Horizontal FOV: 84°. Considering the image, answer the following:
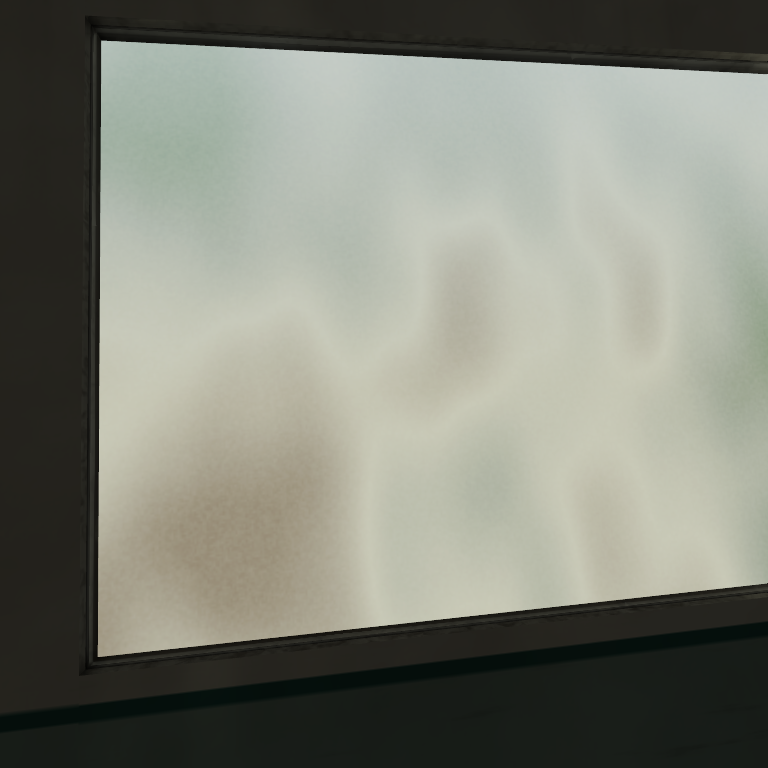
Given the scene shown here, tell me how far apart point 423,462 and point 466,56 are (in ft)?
3.196

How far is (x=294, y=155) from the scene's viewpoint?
37.73 inches

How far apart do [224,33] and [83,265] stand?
597 millimetres

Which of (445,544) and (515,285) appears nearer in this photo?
(445,544)

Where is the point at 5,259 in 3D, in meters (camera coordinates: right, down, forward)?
(-0.731, -0.240, 0.817)

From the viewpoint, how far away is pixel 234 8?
91.7 cm

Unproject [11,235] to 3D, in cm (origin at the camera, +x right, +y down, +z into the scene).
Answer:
(-72.4, -28.8, 82.2)

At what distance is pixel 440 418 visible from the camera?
0.941 m

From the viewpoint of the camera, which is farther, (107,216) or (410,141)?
(410,141)

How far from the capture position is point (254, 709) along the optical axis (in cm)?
79.5

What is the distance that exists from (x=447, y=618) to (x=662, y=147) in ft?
4.094

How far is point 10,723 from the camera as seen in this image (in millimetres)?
748

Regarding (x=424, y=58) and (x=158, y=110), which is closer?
(x=158, y=110)

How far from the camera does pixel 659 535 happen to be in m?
0.975

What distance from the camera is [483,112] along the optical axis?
102.2cm

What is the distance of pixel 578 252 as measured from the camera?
101.7 cm

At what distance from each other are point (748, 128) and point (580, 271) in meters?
0.631

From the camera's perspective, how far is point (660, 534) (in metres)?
0.975

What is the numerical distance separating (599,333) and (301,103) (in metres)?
0.875

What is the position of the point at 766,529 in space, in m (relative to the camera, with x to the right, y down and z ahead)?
(0.910, 0.346, 1.007)

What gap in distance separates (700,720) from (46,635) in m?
1.308
